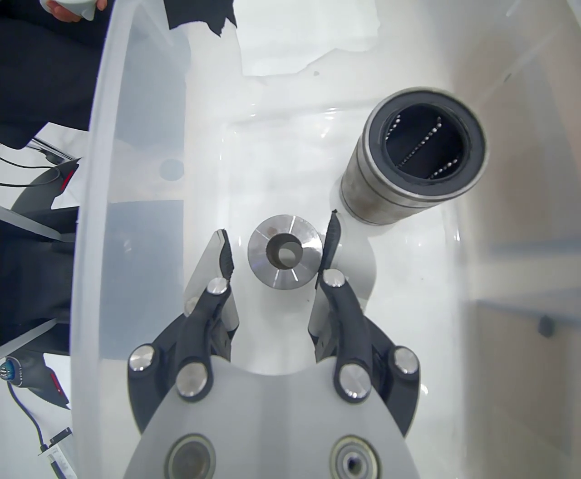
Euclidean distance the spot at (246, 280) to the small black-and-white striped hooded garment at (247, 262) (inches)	Not in the image.
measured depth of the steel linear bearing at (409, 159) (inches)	4.5
